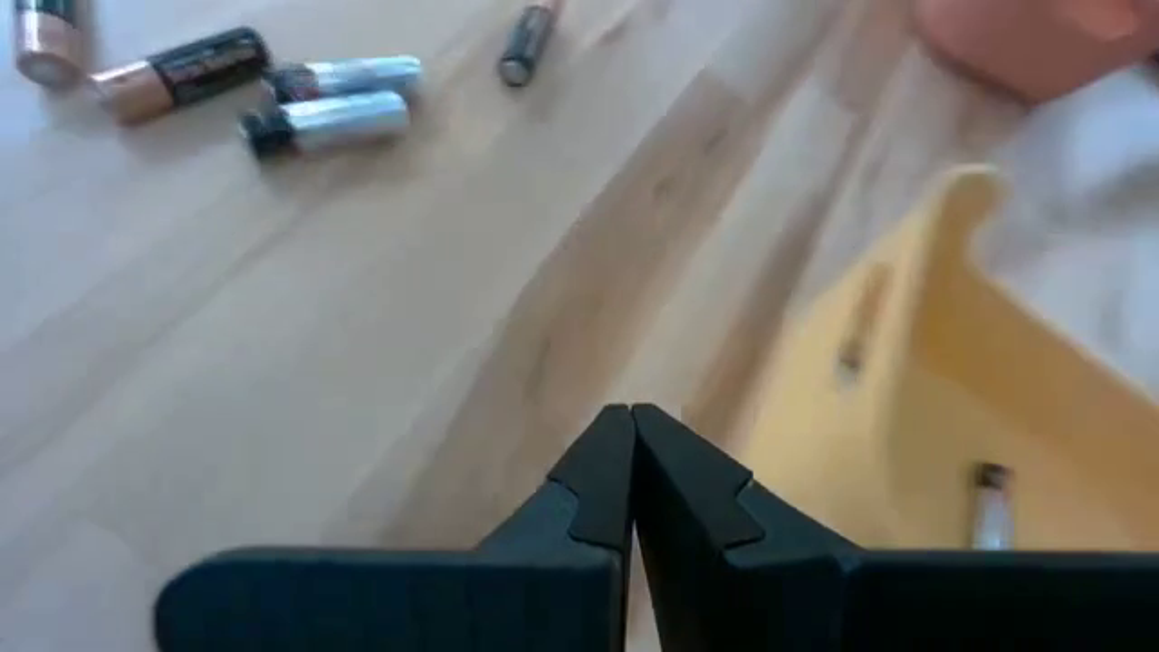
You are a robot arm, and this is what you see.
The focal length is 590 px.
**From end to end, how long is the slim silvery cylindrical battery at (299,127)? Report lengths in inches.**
2.0 inches.

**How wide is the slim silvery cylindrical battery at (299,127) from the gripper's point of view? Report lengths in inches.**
0.6 inches.

